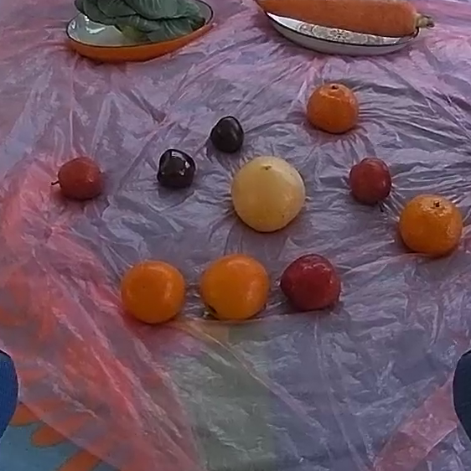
> Imagine walking toward the camera from a point far beyond both objects along its line of sight. Which would you reach second, the pale yellow round fruit at column 268, row 191 or the carrot?
the pale yellow round fruit
> Starting at the carrot in the picture, which direction, right or left, leads horizontally to the pale yellow round fruit at column 268, row 191?
left
> Relative to the pale yellow round fruit at column 268, row 191, does the carrot belong to the background or the foreground of the shot?
the background
> If the pale yellow round fruit at column 268, row 191 and the carrot were packed in a box in reverse order from how the photo shows them, which side would the carrot be on, left or right?
left
> If the photo were read like a map with north at the top, which of the carrot or the pale yellow round fruit at column 268, row 191 would be further north?
the carrot
> Which of the carrot or the pale yellow round fruit at column 268, row 191 has the larger y coordinate if y increases upward in the image?
the carrot
